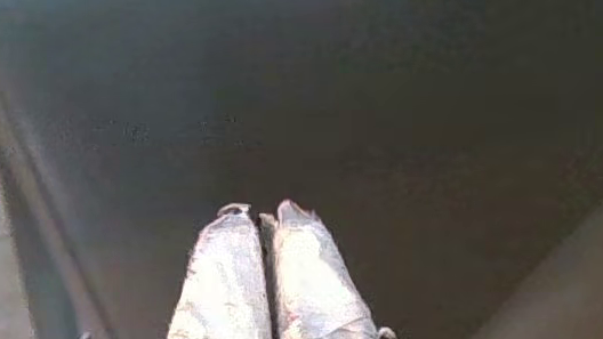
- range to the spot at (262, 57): 429 mm.
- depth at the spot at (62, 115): 380 mm.
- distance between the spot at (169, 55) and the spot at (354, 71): 103 mm.
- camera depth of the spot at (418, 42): 452 mm.
